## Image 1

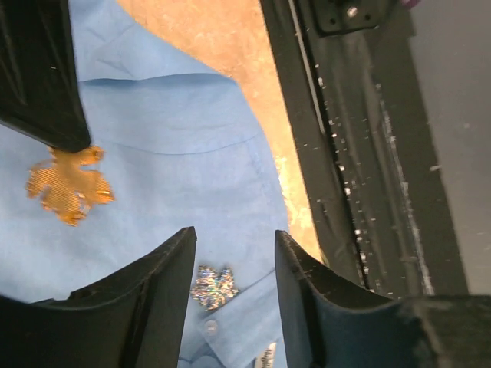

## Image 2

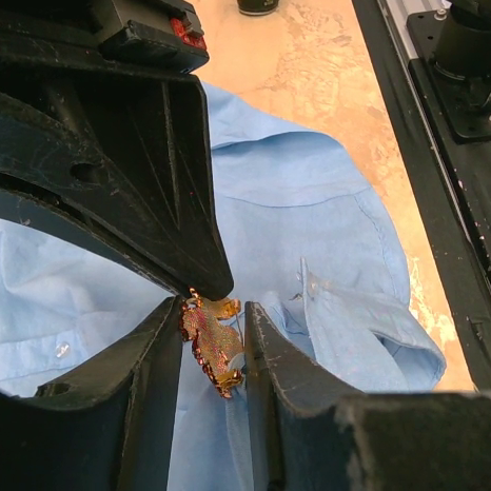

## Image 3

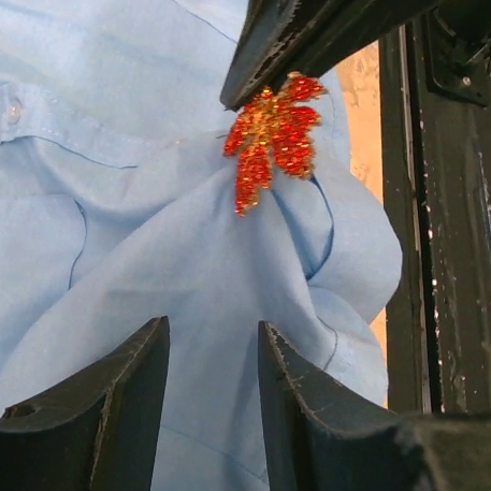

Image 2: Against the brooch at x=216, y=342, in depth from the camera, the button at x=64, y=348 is farther.
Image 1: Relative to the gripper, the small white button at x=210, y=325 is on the left.
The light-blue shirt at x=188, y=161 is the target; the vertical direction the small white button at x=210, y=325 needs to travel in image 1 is up.
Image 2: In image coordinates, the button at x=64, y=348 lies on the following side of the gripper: left.
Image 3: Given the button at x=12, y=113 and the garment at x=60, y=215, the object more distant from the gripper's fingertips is the button.
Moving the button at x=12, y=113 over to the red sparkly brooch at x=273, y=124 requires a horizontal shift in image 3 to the right.
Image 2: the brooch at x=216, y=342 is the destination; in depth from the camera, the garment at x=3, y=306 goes closer
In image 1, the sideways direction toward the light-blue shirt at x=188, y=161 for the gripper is left.
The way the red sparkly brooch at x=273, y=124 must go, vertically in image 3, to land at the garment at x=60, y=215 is down.
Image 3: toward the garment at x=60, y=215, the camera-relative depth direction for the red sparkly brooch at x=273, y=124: farther
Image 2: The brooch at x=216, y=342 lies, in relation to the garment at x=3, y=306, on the right side of it in the image.
